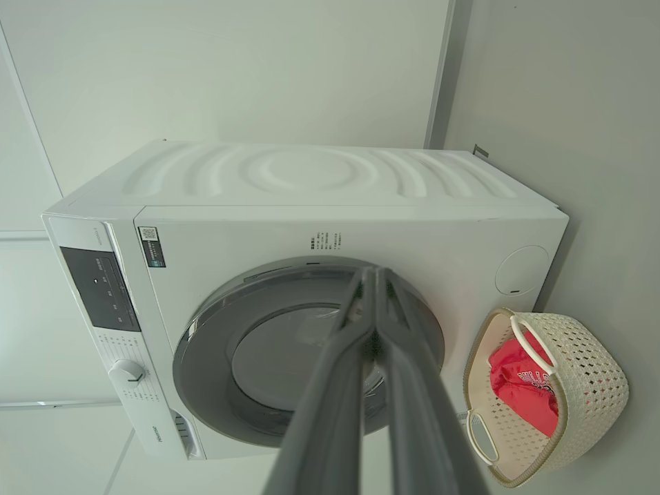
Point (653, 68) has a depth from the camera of 415 mm.
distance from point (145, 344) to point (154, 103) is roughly 699 mm
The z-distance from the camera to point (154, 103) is 961 mm.
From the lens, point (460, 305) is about 549 mm away.
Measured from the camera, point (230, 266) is 502 mm away.
